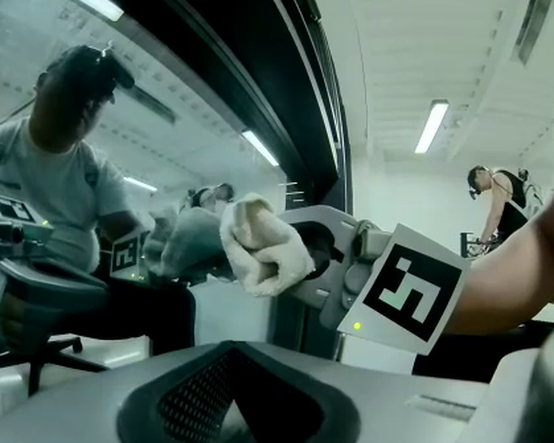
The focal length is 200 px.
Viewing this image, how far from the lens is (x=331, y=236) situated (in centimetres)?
18.4

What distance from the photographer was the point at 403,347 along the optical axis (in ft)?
0.33

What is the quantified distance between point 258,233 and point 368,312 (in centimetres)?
9.3

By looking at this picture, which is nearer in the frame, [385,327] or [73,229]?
[385,327]

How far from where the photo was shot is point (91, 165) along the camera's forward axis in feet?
1.19

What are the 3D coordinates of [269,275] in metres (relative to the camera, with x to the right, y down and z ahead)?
(-0.005, 0.041, 0.147)

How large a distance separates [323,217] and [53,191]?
530 millimetres

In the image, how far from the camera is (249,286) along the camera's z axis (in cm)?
14.7

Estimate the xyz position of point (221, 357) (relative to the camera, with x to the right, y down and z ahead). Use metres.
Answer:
(-0.026, 0.069, 0.084)

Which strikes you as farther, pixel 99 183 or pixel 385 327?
pixel 99 183

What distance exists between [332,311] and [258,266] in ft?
0.24

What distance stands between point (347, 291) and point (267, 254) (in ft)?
0.23

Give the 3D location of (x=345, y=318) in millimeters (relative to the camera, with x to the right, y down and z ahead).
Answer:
(49, 64, 126)

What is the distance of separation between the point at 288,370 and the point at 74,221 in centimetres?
54.5

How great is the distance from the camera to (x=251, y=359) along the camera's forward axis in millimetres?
83

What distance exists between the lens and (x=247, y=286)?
0.15m

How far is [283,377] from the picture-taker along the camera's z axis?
0.217ft

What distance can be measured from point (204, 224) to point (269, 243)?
11.2 centimetres

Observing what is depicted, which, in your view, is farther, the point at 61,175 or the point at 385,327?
the point at 61,175

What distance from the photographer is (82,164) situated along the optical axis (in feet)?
1.12

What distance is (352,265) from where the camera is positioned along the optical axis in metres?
0.15
